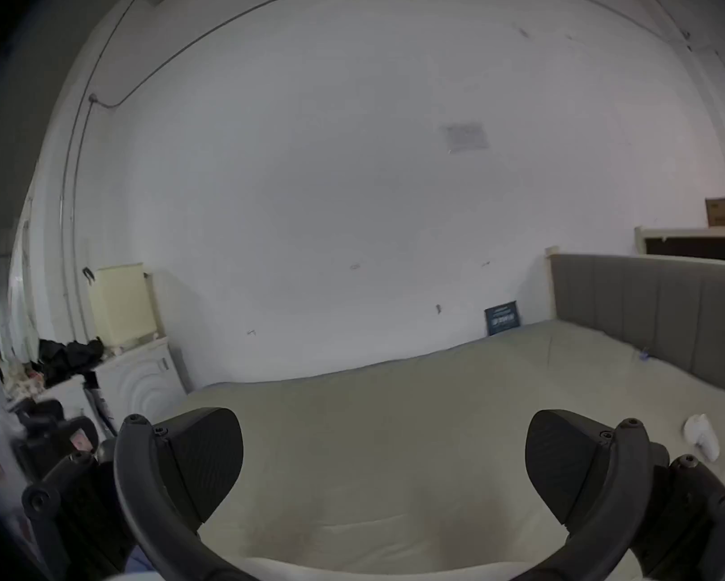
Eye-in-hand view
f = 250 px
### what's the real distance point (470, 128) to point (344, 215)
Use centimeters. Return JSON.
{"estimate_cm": 78.8}

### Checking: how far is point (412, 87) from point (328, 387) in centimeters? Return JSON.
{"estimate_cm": 152.8}

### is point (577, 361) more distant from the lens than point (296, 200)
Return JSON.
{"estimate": false}

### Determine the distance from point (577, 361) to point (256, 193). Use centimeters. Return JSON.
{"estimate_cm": 155.8}

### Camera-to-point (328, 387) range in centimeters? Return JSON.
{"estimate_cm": 104.6}

